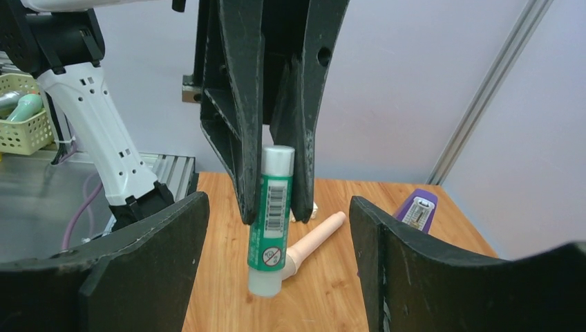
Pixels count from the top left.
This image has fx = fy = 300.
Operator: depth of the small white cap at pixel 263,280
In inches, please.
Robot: 5.7 inches
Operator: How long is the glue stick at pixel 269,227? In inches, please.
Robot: 2.9 inches
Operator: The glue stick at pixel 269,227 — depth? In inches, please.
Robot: 5.5 inches
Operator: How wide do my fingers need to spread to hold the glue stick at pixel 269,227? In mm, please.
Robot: 15 millimeters
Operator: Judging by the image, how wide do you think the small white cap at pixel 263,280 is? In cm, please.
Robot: 1.6 centimeters
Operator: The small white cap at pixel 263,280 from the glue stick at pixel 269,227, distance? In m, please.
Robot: 0.027 meters
